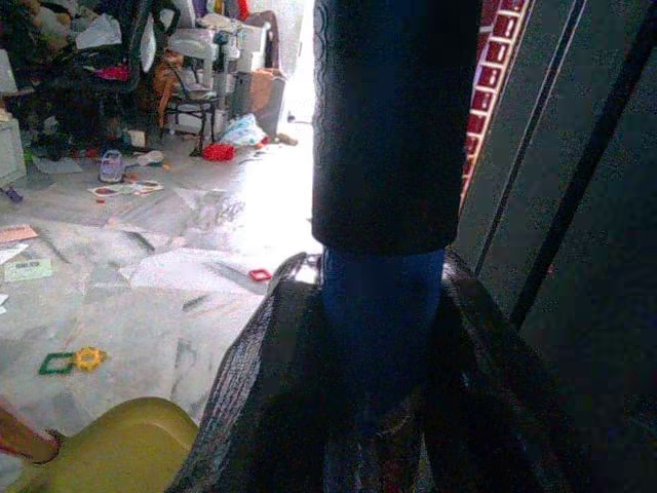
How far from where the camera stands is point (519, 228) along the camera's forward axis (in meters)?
0.37

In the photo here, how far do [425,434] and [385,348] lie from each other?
0.02 m

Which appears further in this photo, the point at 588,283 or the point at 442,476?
the point at 588,283

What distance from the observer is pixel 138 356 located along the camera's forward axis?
113.3 centimetres

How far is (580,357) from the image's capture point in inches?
15.68

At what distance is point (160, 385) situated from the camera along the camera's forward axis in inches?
41.74

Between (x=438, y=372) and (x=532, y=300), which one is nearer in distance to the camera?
(x=438, y=372)

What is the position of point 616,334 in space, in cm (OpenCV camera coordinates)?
(25.8, 8.2, 37.2)

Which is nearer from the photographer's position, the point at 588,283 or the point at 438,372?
the point at 438,372

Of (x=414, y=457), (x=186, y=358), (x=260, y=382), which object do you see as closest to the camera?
(x=260, y=382)

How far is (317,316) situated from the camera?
69 mm

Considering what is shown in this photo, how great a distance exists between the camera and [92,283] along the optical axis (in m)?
1.38

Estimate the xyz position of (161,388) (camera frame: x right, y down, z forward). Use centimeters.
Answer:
(-41.6, 36.7, 105.1)

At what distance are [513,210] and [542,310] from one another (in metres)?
0.12

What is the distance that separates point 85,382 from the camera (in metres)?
1.03

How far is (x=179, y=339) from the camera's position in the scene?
1.22m

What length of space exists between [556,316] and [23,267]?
1.59m

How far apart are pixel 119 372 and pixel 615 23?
3.872 feet

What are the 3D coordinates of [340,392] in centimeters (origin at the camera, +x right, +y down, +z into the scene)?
(0.2, 2.6, 7.2)

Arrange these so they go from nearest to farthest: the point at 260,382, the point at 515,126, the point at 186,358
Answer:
the point at 260,382 → the point at 515,126 → the point at 186,358

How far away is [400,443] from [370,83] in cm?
6.1

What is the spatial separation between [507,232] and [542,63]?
13.9cm

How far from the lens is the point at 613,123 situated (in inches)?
12.90
